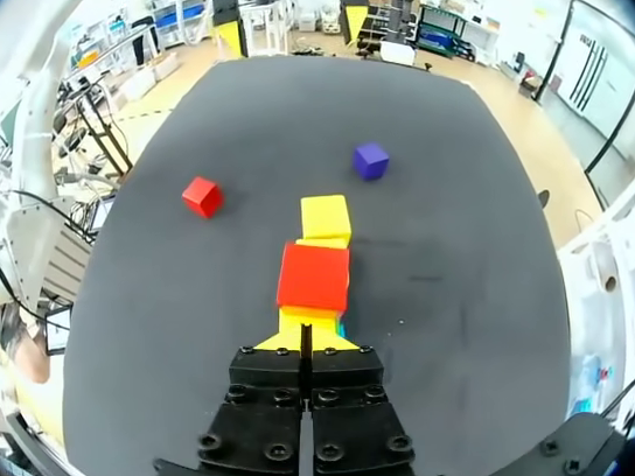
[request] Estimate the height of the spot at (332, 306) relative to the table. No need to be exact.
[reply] approx. 117 mm
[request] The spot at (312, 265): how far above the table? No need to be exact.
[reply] approx. 117 mm
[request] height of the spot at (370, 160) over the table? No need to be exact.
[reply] approx. 29 mm
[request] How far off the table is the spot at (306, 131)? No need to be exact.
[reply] approx. 0 mm
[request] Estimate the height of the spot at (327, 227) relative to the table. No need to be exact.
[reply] approx. 89 mm
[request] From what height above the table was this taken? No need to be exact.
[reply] approx. 222 mm
